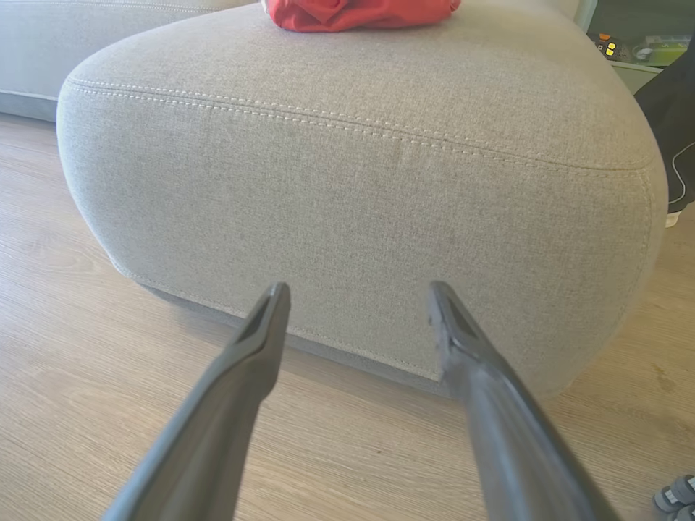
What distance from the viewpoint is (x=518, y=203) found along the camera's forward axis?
0.217 meters

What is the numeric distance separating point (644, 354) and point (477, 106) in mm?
513

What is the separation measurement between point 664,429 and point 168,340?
66.5cm

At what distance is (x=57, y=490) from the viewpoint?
37.0 cm

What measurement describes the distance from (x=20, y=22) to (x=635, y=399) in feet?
4.525

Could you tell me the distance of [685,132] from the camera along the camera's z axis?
567 mm

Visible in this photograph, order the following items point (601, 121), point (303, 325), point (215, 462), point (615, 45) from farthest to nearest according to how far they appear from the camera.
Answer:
1. point (615, 45)
2. point (303, 325)
3. point (601, 121)
4. point (215, 462)

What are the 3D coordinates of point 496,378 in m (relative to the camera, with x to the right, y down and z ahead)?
(0.030, 0.024, 0.070)

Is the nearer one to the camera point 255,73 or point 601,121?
point 601,121

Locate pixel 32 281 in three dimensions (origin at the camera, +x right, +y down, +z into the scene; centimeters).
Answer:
(-51.2, 3.5, 59.2)

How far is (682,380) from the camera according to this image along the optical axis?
46.8cm

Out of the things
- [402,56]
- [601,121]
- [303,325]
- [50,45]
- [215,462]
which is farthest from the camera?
[50,45]

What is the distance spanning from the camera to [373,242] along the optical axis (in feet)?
0.863

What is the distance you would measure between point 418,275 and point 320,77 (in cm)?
16.3

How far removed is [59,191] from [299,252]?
2.598 feet

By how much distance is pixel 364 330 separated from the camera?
1.082 feet

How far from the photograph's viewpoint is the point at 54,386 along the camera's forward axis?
456 mm

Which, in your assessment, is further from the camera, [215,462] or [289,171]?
[289,171]

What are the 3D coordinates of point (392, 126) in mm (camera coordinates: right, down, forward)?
(29, -89, 233)

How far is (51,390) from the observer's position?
17.80 inches

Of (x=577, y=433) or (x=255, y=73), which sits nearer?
(x=255, y=73)

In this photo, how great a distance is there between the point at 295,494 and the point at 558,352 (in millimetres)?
295

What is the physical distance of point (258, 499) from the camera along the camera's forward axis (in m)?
0.368
